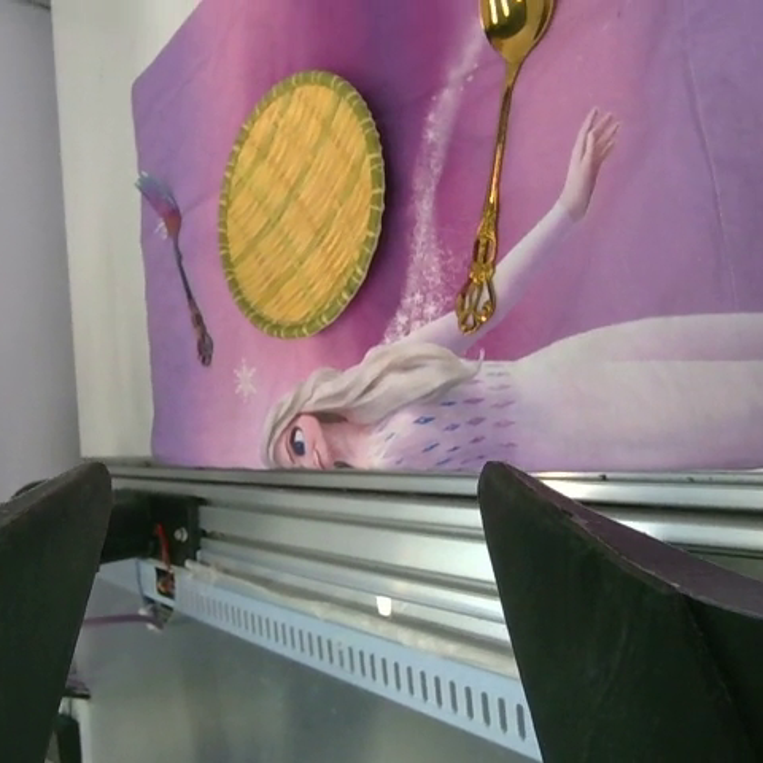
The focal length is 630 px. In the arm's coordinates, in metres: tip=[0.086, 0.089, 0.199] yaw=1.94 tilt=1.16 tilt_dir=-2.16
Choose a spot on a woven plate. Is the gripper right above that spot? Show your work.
Woven plate: at (305, 178)
Where the gripper would land: (645, 430)
Error right in the image ≈ -0.226 m
Error up in the image ≈ 0.158 m
Image right, in the arm's axes = (cos(yaw), sin(yaw)) = (cos(1.94), sin(1.94)) = (-0.361, 0.933)
Image up, in the arm's axes = (-sin(yaw), cos(yaw)) = (-0.933, -0.361)
Move = error right · image right + error up · image up = -0.226 · (-0.361, 0.933) + 0.158 · (-0.933, -0.361) = (-0.066, -0.268) m
Goal = tip + move = (0.086, 0.089) + (-0.066, -0.268) = (0.020, -0.179) m
Length of the move = √((-0.066)² + (-0.268)²) = 0.276 m
Lined up (within 0.02 m)? 0.276 ≥ 0.02, so no
